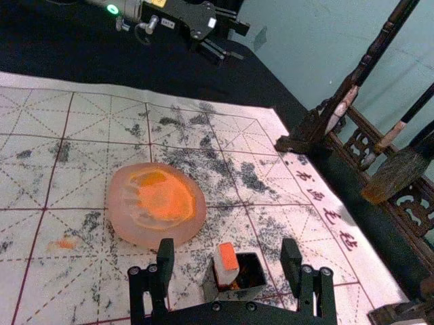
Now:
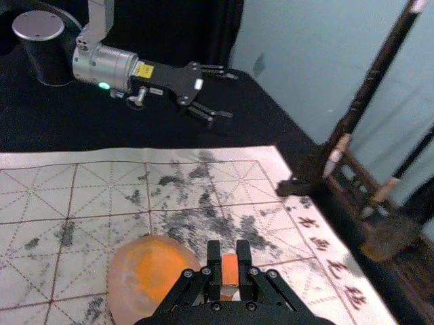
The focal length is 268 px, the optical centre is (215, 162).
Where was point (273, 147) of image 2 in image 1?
[272, 110]
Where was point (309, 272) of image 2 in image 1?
[306, 216]
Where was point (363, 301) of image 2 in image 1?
[355, 245]
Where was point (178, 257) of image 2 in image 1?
[180, 185]
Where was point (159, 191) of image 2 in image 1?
[160, 129]
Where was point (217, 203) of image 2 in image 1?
[218, 147]
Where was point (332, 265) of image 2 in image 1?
[328, 213]
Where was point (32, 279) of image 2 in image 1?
[25, 186]
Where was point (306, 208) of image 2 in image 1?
[303, 165]
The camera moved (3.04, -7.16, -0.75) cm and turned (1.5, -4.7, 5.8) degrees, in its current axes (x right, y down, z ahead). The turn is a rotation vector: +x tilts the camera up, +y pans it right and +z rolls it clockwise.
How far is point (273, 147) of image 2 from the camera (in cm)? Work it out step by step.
Match in image 1: (272, 110)
Lens distortion: small
Corrected for the turn = (272, 110) rotated by (-1.5, 4.7, -5.8) degrees = (290, 110)
Parallax in y = 110 - 147 = -37 px
Pixels from centre = 110 - 162 = -52 px
Depth = (focal length * move down - pixels from centre * move ahead) / parallax = (268 * (-7.16) - (-52) * (-0.75)) / (-37) = (-1918.88 - 39) / (-37) = -1957.88 / (-37) = 52.9 cm
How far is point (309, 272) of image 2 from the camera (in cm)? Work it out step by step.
Match in image 1: (306, 216)
Lens distortion: small
Corrected for the turn = (306, 216) rotated by (-1.5, 4.7, -5.8) degrees = (337, 214)
Parallax in y = 214 - 272 = -58 px
Pixels from centre = 214 - 162 = 52 px
Depth = (focal length * move down - pixels from centre * move ahead) / parallax = (268 * (-7.16) - 52 * (-0.75)) / (-58) = (-1918.88 - (-39)) / (-58) = -1879.88 / (-58) = 32.4 cm
